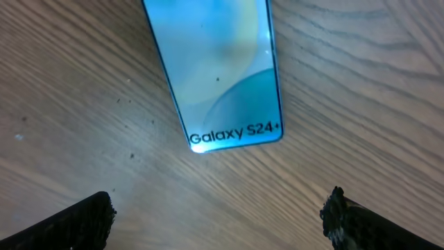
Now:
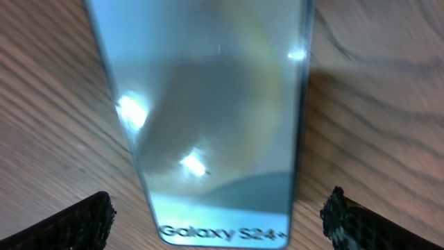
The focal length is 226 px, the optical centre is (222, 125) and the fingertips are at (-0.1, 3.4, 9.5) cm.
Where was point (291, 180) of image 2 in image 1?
[274, 74]
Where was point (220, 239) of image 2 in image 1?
[233, 139]
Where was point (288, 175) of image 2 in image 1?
[272, 70]
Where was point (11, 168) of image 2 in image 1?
[79, 108]
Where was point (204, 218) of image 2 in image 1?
[219, 122]
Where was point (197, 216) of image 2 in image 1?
[214, 121]
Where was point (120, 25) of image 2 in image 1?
out of view
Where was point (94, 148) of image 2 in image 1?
[137, 81]
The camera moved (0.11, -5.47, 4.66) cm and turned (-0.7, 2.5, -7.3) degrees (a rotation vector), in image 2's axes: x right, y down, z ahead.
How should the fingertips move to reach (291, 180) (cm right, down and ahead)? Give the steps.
Match in image 1: (274, 74)
Lens distortion: small
With the camera's turn undone = (274, 74) rotated by (0.7, -2.5, 7.3) degrees = (270, 78)
Shift in y = 78 - 180 = -102 px
Pixels from centre = 78 - 125 = -47 px
Depth = (focal length * move down - pixels from centre * move ahead) / shift = (226 * (-5.47) - (-47) * 4.66) / (-102) = (-1236.22 - (-219.02)) / (-102) = -1017.2 / (-102) = 10.0 cm
Right of the camera = (x - centre x) * depth / focal length = (291 - 222) * 10.0 / 226 = 3.1 cm
Down from the camera = (y - centre y) * depth / focal length = (180 - 125) * 10.0 / 226 = 2.4 cm
Offset = (right, down, depth) - fingertips = (3.1, 2.4, 10.0) - (-0.1, 3.4, 9.5) = (3.2, -1.0, 0.5) cm
Between the fingers? maybe
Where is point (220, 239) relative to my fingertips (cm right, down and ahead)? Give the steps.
Match in image 1: (233, 139)
Lens distortion: small
With the camera's turn undone = (233, 139) rotated by (0.7, -2.5, 7.3) degrees = (221, 137)
Shift in y = 137 - 239 = -102 px
Pixels from centre = 137 - 125 = 12 px
Depth = (focal length * move down - pixels from centre * move ahead) / shift = (226 * (-5.47) - 12 * 4.66) / (-102) = (-1236.22 - 55.92) / (-102) = -1292.14 / (-102) = 12.7 cm
Right of the camera = (x - centre x) * depth / focal length = (220 - 222) * 12.7 / 226 = -0.1 cm
Down from the camera = (y - centre y) * depth / focal length = (239 - 125) * 12.7 / 226 = 6.4 cm
Offset = (right, down, depth) - fingertips = (-0.1, 6.4, 12.7) - (-0.1, 3.4, 9.5) = (0.0, 3.0, 3.2) cm
Between the fingers? no
